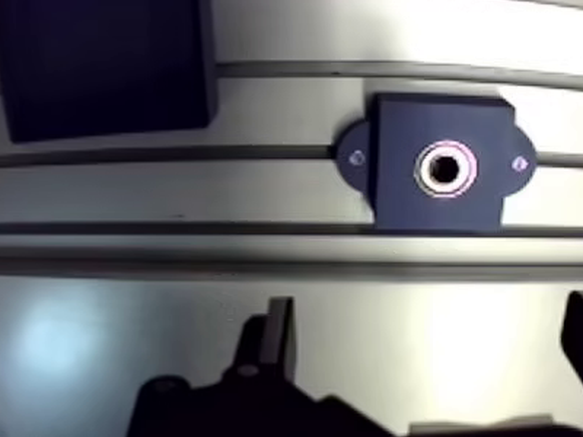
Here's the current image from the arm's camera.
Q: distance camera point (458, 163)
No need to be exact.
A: 0.30 m
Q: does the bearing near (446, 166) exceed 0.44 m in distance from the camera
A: No
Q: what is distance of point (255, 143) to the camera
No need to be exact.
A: 0.32 m
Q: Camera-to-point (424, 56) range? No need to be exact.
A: 0.29 m
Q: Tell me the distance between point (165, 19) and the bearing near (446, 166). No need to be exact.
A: 0.18 m
